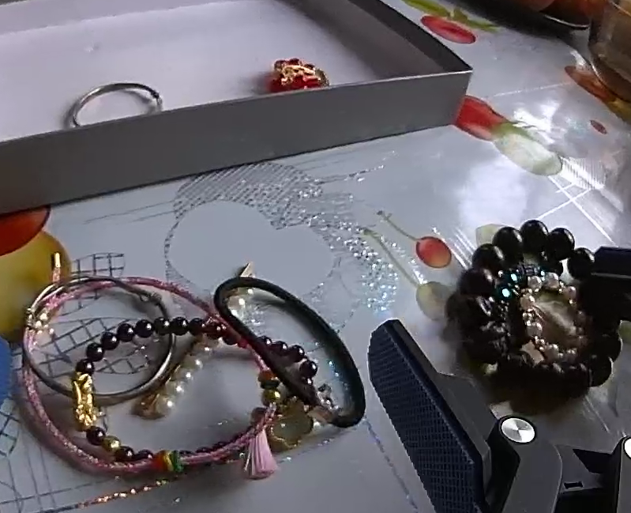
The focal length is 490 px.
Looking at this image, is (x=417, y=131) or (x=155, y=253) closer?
(x=155, y=253)

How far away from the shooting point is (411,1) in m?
0.426

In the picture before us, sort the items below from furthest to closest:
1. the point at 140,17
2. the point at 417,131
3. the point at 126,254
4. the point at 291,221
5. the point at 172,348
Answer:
the point at 140,17 > the point at 417,131 > the point at 291,221 > the point at 126,254 > the point at 172,348

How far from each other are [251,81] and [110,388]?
0.190 m

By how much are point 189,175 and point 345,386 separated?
0.111 meters

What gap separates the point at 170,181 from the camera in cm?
19.9

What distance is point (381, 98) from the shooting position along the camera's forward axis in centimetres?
22.6

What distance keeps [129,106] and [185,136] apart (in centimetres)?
6.7

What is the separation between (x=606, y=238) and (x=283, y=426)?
21.2 centimetres

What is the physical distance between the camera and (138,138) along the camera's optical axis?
0.170m

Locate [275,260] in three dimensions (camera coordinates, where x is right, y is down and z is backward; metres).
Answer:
(-0.015, 0.001, -0.185)

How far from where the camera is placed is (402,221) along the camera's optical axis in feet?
0.702

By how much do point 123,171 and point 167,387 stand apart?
0.296 feet

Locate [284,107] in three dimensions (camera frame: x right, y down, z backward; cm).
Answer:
(-1.2, -6.2, -19.8)

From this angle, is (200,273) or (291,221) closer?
(200,273)

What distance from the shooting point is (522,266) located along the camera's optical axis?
0.626 ft

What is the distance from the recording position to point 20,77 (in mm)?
225

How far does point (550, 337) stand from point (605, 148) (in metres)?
0.215

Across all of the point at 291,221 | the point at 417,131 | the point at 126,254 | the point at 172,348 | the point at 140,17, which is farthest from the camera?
the point at 140,17

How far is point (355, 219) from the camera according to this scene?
20.8cm

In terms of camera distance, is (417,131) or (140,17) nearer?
(417,131)

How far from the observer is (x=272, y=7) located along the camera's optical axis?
1.107ft

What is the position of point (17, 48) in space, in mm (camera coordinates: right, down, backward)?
(-184, -131, -244)
